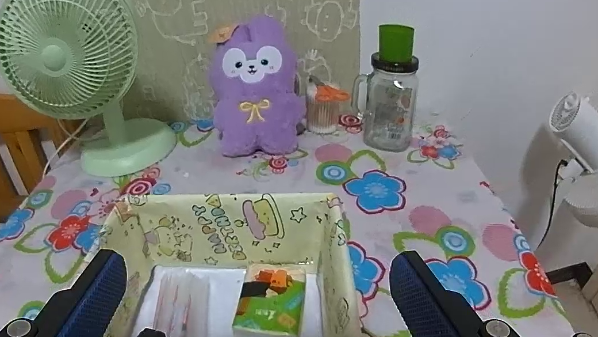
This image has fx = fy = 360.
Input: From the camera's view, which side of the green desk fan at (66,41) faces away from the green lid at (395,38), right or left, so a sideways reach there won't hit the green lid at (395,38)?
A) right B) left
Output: B)
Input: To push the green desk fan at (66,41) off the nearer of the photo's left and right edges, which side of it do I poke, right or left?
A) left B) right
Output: B)
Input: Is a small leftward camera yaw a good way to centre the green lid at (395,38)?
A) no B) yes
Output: A)
